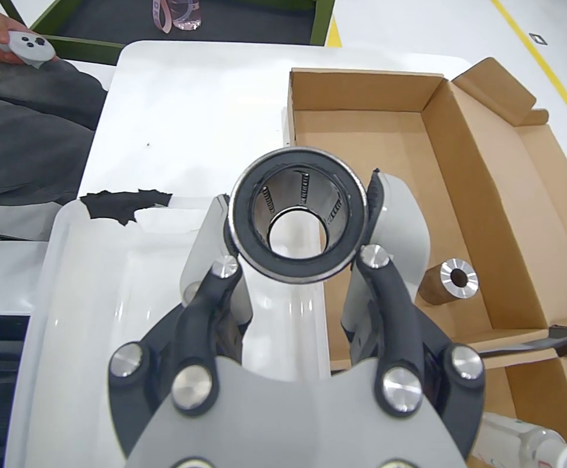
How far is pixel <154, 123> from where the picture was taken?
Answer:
36.6 centimeters.
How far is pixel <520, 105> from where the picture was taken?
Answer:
37.3 centimeters.
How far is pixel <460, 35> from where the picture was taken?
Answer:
141.9 centimeters.
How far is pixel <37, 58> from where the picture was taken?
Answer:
45.8 centimeters.
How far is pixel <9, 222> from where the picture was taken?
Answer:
59.6 centimeters.
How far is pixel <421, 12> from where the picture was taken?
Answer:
146.7 centimeters.
